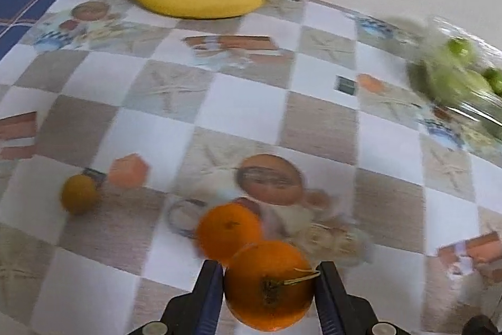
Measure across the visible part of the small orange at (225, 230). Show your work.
Real size: about 3.7 cm
Edge pixels: (200, 248), (252, 212)
Size in the image = sqrt((252 - 200)^2 + (248 - 212)^2) = 63 px
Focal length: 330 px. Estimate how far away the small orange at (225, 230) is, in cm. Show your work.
Distance = focal length * real size / size in the image = 330 * 3.7 / 63 = 19.4 cm
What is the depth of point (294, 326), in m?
0.193
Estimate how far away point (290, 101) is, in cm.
27.6
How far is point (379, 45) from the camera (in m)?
0.354
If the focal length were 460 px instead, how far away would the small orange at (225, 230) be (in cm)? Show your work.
Distance = focal length * real size / size in the image = 460 * 3.7 / 63 = 27.0 cm
